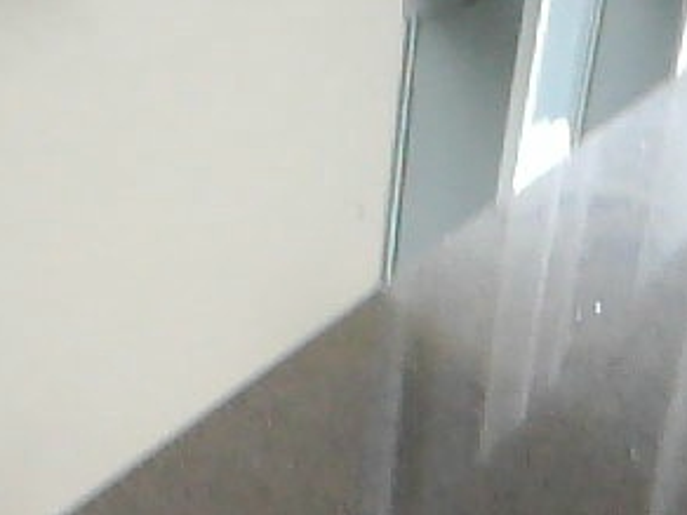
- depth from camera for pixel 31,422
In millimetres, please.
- 506 millimetres
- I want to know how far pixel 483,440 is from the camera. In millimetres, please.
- 661 millimetres
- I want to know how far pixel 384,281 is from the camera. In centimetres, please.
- 87.6 centimetres
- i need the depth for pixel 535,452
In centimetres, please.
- 65.7 centimetres
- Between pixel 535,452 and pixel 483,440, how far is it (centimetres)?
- 2.8 centimetres
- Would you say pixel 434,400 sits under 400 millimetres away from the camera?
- no
